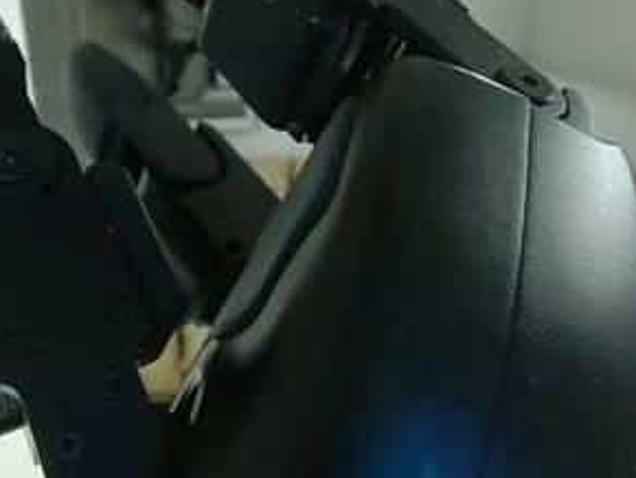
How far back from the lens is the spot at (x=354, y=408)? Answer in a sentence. The spot at (x=354, y=408) has a depth from the camera of 58 millimeters.
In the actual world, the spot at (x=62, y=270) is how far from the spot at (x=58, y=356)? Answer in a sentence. The distance of the spot at (x=62, y=270) from the spot at (x=58, y=356) is about 10 millimeters.
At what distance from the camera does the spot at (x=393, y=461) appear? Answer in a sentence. The range from the camera to the spot at (x=393, y=461) is 56 millimeters.
